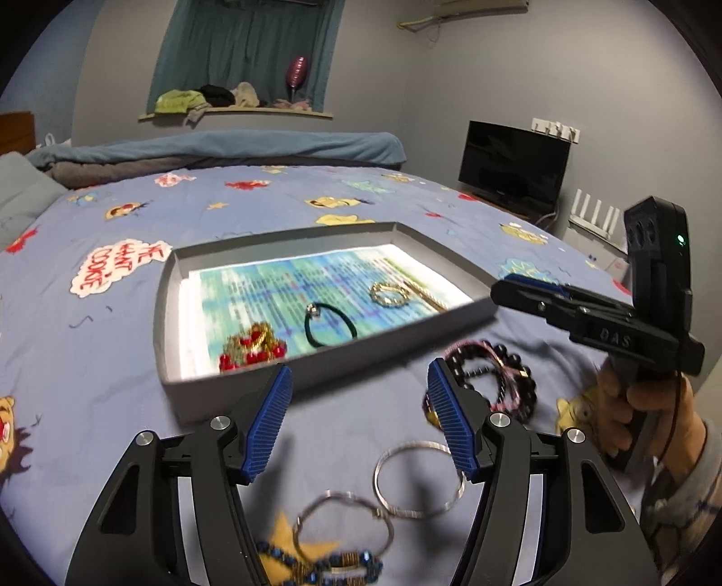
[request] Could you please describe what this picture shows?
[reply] It shows a bedroom where bracelets and other jewelry lie in and around a shallow box on a bed, with gripper jaws in the foreground and a hand holding another gripper device on the right.
[request] What depth would a depth sensor at the camera report for the grey tray at (316, 381)? (Unit: inches)
[reply] about 6.4 in
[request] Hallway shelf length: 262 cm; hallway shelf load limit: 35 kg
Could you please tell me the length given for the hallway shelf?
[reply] The hallway shelf's length is given as 262 cm.
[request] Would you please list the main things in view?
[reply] Bed, shallow box, bracelets, gripper devices, hand, screen, curtain, balloon.
